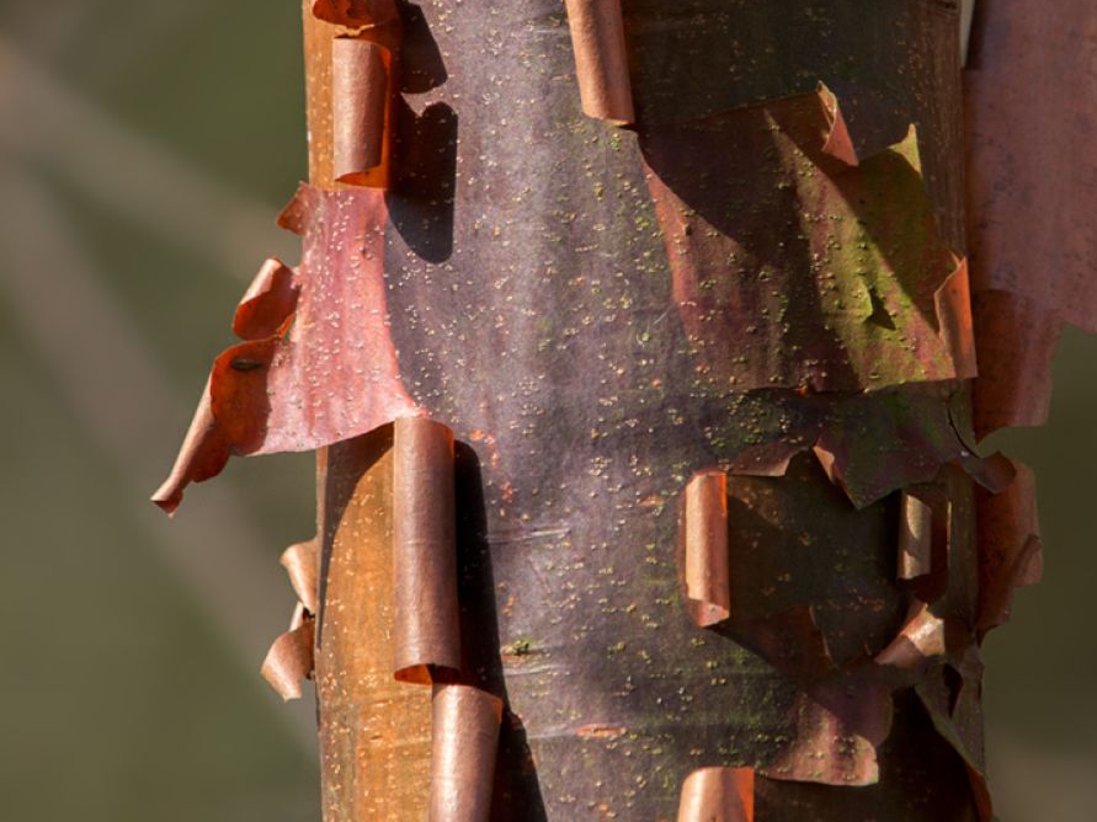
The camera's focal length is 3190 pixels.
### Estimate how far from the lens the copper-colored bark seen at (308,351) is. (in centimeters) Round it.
49 cm

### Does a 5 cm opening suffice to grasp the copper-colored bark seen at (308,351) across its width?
yes

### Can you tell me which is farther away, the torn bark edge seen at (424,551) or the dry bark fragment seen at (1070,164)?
the dry bark fragment

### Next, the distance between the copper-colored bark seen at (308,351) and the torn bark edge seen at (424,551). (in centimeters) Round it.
4 cm

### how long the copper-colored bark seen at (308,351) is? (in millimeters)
58 mm

